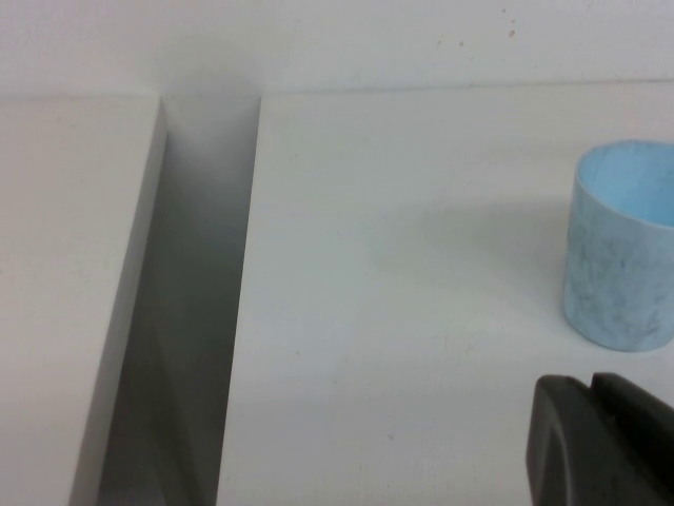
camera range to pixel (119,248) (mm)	420
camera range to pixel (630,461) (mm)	82
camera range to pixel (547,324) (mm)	362
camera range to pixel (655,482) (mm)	78
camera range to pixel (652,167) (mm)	335
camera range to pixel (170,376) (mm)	839
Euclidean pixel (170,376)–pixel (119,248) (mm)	455
